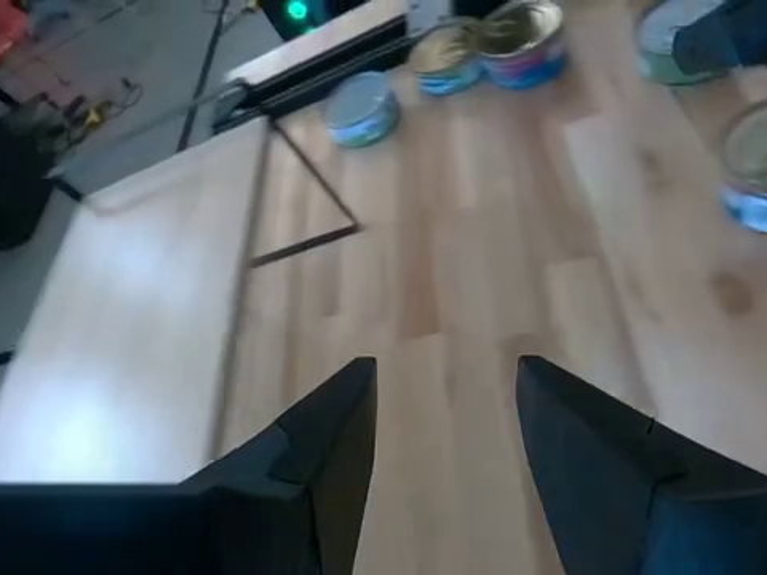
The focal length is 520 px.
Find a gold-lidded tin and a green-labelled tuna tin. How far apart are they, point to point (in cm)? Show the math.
Gold-lidded tin: at (521, 42), depth ≈ 47.9 cm
Green-labelled tuna tin: at (652, 50), depth ≈ 41.5 cm
Gap across the image ≈ 9.9 cm
Depth gap = 47.9 − 41.5 = 6.4 cm
Straight-line distance = √(gap across the image² + depth gap²) = √(9.9² + 6.4²) = 11.8 cm
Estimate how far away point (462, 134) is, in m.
0.506
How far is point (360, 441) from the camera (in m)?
0.083
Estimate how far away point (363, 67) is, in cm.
62.6
